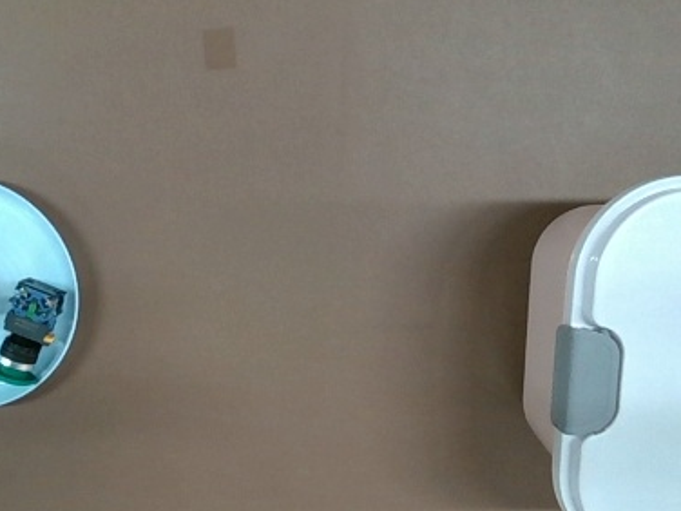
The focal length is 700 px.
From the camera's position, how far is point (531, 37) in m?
0.557

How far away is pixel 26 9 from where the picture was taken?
1.677 ft

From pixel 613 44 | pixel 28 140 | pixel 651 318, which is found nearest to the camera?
pixel 651 318

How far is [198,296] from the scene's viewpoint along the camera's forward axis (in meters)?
0.550

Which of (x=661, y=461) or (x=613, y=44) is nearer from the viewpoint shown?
(x=661, y=461)

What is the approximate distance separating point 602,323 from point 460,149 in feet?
0.630

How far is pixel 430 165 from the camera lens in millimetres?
559

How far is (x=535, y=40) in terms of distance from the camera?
558 mm

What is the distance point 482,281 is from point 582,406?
0.165 meters

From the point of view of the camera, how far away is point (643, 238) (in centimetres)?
42.0

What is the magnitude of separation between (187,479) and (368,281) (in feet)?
0.728

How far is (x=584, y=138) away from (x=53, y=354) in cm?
44.6

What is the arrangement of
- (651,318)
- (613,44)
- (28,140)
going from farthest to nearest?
(613,44) → (28,140) → (651,318)

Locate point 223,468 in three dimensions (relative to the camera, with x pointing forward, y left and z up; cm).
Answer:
(56.8, 9.7, -17.7)

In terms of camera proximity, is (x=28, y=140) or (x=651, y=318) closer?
(x=651, y=318)

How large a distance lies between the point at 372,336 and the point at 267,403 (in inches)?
3.99

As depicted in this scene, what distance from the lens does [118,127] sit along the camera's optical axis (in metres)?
0.529

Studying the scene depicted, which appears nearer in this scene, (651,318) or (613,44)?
(651,318)

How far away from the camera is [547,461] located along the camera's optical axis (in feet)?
1.962

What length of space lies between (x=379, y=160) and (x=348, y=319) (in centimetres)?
12.7

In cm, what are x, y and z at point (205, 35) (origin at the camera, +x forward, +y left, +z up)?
(52.9, 10.2, 16.6)

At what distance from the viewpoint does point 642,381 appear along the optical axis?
1.410ft

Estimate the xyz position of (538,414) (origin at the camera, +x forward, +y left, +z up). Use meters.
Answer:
(0.510, -0.139, -0.112)
